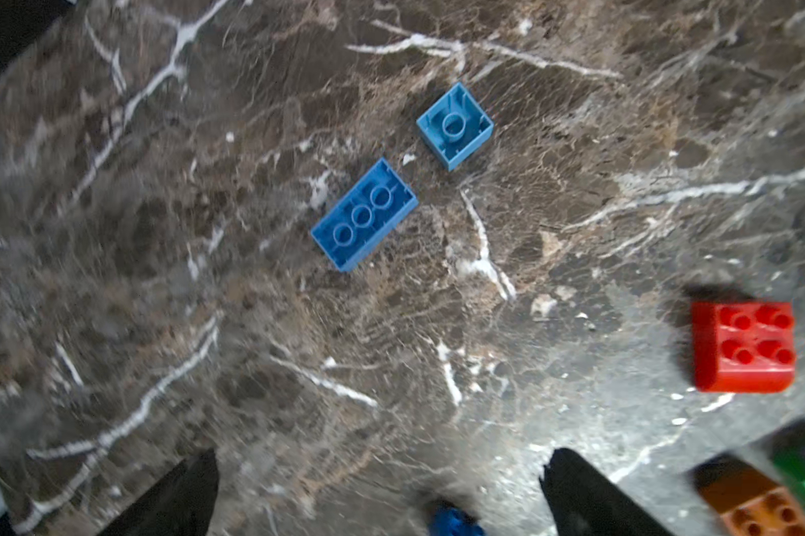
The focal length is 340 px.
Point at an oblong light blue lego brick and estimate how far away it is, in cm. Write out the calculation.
Location: (379, 201)
Edge pixels: (326, 254), (400, 180)
Span in the image = √((400 − 326)² + (254 − 180)²) = 105 px
Actual span ≈ 6.5 cm
Distance from the camera = focal length × actual span / span in the image = 340 × 6.5 / 105 = 21.0 cm
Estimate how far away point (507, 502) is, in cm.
21.7
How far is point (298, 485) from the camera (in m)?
0.25
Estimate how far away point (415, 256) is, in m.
0.23
